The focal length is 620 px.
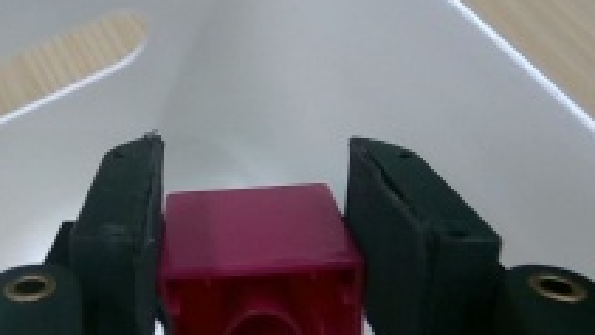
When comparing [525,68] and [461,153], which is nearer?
[525,68]

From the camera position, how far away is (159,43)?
199 mm

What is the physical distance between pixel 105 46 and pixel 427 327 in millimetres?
271

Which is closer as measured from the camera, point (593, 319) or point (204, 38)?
point (593, 319)

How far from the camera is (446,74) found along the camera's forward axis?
0.158 m

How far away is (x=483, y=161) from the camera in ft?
0.539

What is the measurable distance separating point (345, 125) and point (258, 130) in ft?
0.164

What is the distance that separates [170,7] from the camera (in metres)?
0.188

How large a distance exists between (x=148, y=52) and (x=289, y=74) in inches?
1.89

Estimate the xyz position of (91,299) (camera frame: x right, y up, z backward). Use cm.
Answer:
(-2.4, -1.6, -7.0)

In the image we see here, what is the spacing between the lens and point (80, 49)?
0.306 metres

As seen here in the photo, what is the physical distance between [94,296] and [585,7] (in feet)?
1.198

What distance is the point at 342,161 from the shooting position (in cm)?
22.0

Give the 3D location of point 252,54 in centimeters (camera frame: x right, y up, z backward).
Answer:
(-1.6, 3.9, -21.1)

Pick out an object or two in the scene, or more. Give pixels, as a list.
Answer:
- dark red brick [260, 302]

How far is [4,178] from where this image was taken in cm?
20.2

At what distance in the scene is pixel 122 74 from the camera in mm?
201
